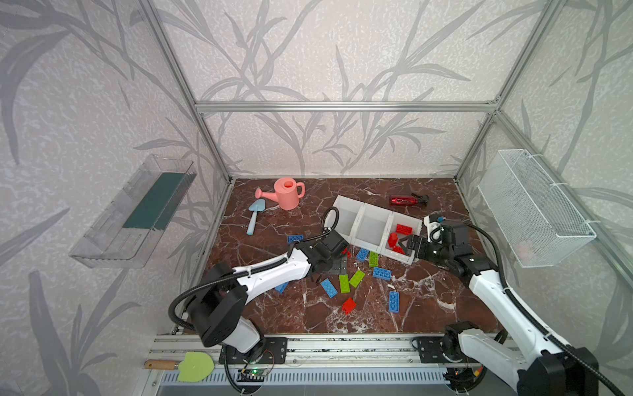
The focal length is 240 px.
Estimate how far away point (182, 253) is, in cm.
91.8
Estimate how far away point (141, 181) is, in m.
0.723
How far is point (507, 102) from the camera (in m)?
0.928
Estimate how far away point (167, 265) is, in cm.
83.7
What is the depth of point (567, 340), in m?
0.706
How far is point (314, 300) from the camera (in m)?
0.849
